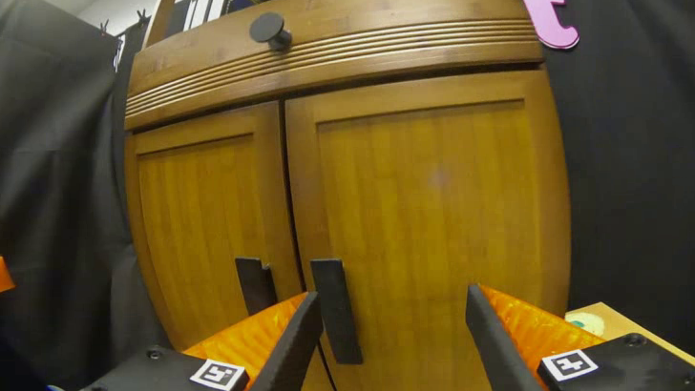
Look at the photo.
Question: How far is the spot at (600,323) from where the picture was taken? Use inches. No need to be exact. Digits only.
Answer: 18

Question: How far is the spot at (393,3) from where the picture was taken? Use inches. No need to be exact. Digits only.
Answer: 11

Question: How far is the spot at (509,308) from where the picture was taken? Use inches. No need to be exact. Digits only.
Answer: 5

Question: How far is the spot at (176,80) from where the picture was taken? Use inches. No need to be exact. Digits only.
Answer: 13

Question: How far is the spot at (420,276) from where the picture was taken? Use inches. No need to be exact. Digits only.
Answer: 11

